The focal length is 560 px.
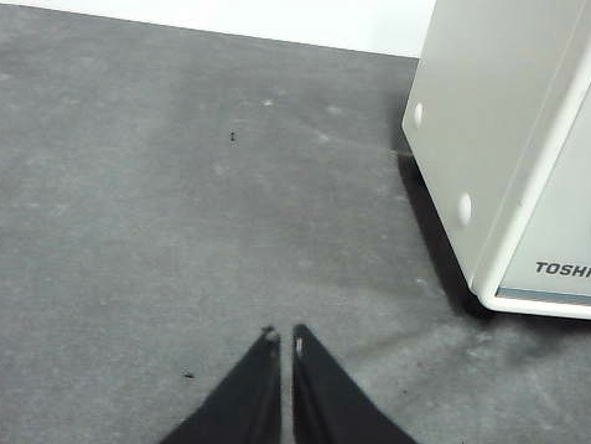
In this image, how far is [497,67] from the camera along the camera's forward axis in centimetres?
28.3

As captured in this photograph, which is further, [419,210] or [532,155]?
[419,210]

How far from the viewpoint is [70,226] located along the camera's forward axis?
33.9cm

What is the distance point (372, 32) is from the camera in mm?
704

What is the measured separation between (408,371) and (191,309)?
4.51 inches

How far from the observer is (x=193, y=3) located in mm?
677

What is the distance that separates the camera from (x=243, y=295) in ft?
1.014

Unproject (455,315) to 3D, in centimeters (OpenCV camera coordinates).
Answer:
(9.0, 5.3, 32.0)

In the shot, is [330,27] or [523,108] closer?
[523,108]

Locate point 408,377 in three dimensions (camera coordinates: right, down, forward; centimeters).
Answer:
(5.5, 7.6, 27.8)

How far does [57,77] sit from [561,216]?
447mm

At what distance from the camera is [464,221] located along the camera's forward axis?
30.8cm

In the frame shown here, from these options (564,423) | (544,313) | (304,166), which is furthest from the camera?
(304,166)

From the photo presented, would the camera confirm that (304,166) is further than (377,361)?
Yes

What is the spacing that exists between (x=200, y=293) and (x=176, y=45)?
0.419 m

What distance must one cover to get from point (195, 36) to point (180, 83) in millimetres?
157

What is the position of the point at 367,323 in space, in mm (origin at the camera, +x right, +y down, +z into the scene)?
(39, 54, 305)

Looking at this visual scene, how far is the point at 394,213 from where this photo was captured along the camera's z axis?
0.400 meters

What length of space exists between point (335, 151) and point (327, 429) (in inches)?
15.76

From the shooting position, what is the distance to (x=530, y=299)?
0.287 m

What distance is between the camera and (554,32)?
232mm

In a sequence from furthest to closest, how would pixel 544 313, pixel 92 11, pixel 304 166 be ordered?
pixel 92 11 > pixel 304 166 > pixel 544 313

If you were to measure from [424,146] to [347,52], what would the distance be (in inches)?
13.78
